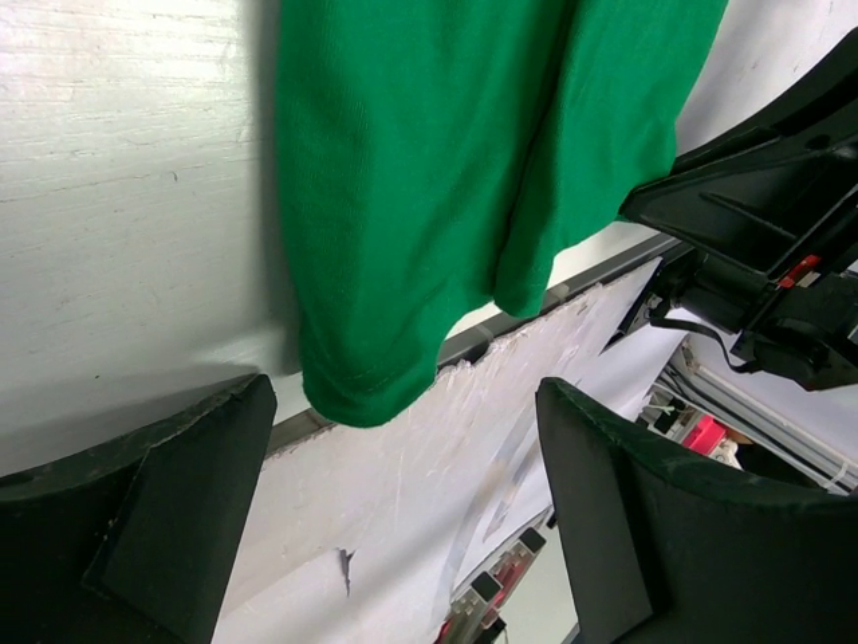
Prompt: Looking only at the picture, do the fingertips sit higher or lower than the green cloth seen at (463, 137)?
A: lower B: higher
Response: A

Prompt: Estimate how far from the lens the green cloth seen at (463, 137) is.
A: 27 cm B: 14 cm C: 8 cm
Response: B

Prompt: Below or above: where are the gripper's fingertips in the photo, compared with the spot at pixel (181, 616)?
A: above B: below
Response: A

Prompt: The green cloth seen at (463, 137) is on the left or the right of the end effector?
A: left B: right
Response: B

